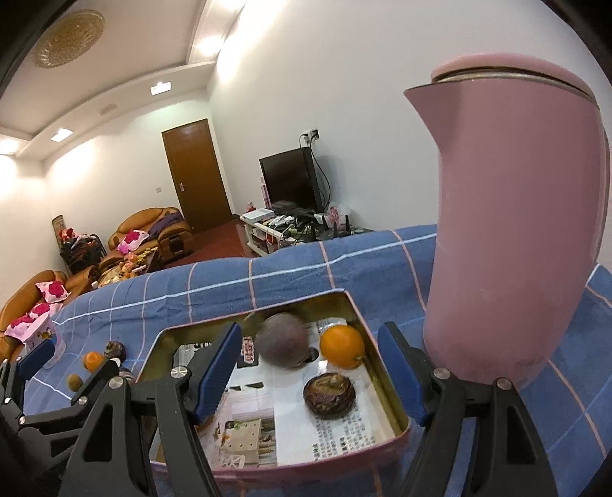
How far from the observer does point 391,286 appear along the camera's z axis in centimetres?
23.9

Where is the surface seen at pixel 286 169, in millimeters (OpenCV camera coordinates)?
(-159, -686, 1624)

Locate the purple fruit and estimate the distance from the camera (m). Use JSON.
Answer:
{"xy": [283, 340], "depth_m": 0.179}

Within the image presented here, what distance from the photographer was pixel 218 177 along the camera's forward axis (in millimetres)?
3984

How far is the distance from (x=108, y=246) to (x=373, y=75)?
163.99 inches

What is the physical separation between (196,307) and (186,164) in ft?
14.117

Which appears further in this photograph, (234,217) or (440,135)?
(234,217)

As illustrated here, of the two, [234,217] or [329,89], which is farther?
[234,217]

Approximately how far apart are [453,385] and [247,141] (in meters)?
2.953

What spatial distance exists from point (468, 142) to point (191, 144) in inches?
180.22

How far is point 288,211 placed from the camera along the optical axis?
6.083 feet

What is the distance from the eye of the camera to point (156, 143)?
3.136 m

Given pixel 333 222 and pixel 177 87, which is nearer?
pixel 333 222

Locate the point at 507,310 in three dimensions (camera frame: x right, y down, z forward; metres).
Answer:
(0.109, 0.026, 0.093)

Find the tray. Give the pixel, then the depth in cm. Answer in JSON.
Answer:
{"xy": [184, 337], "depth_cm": 21.7}

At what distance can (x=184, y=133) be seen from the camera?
3.358m

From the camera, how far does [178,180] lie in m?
3.558

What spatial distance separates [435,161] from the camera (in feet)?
2.733

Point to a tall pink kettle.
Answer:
(513, 237)

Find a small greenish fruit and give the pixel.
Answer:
[75, 381]

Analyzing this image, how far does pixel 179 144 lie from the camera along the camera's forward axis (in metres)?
3.374
